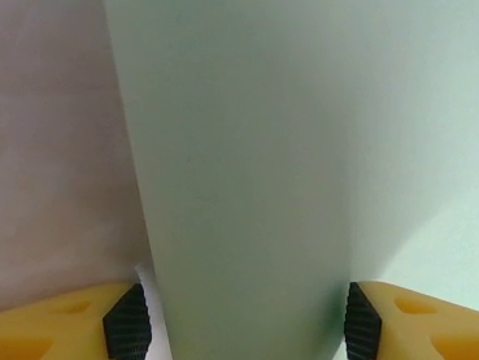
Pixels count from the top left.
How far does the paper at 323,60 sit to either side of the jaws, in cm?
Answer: Right by 1.4 cm.
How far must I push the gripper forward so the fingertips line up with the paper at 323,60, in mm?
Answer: Approx. 17 mm.
